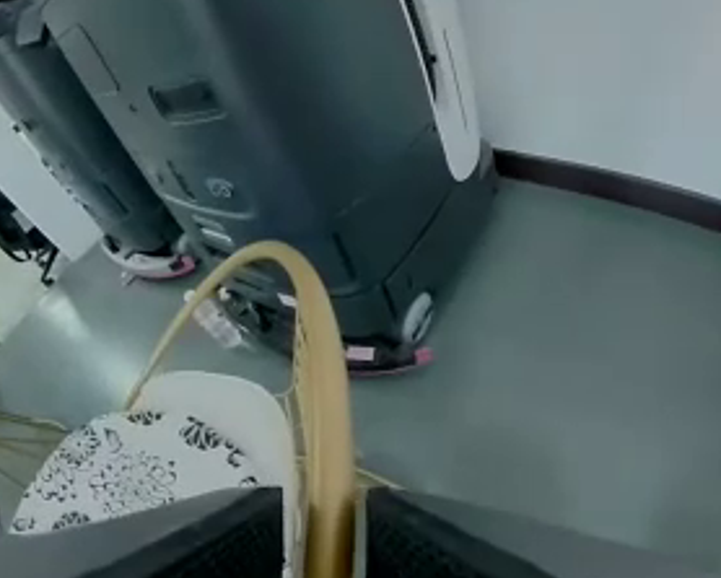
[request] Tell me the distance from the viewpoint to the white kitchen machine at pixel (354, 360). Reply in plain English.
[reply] No white kitchen machine in view, so I can't say.
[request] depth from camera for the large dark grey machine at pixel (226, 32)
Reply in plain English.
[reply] The z-distance from the camera to the large dark grey machine at pixel (226, 32) is 40.6 cm.
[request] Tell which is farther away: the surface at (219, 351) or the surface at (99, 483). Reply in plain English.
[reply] Of the surface at (219, 351) and the surface at (99, 483), the one sitting further away is the surface at (219, 351).
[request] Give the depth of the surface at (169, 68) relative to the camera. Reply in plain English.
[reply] The estimated depth of the surface at (169, 68) from the camera is 45.0 cm.
